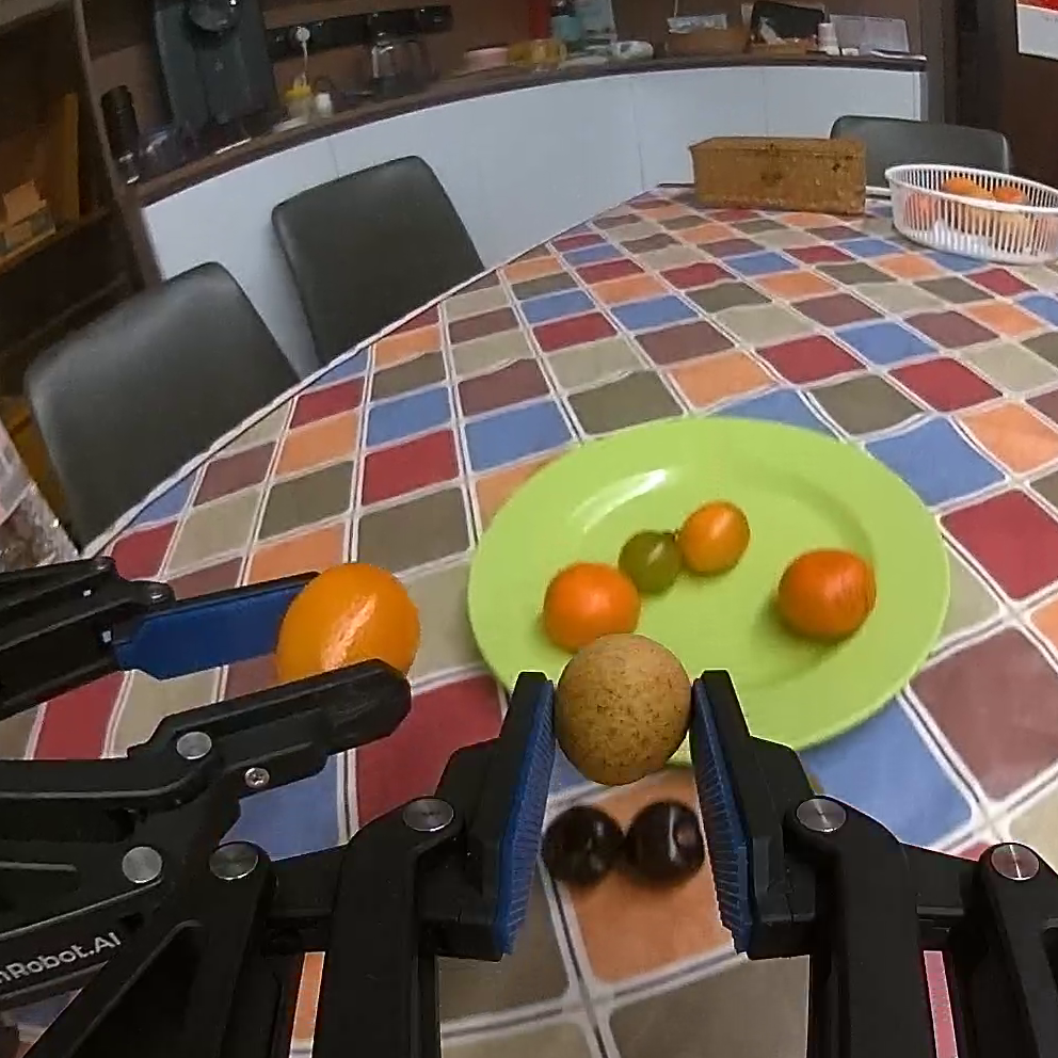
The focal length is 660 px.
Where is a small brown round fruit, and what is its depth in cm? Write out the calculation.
Position in the image: (621, 700)
Edge pixels: (622, 635), (622, 783)
Span in the image = 783 - 635 = 148 px
Physical span ≈ 2.7 cm
Depth = focal length × physical span / span in the image = 660 × 2.7 / 148 = 12.0 cm
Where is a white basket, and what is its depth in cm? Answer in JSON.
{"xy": [1024, 233], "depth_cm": 63.4}
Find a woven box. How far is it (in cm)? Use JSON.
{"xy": [792, 175], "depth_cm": 82.5}
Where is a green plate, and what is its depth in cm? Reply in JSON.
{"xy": [804, 487], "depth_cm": 33.7}
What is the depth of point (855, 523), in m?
0.31
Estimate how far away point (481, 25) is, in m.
1.65
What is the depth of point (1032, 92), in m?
1.52
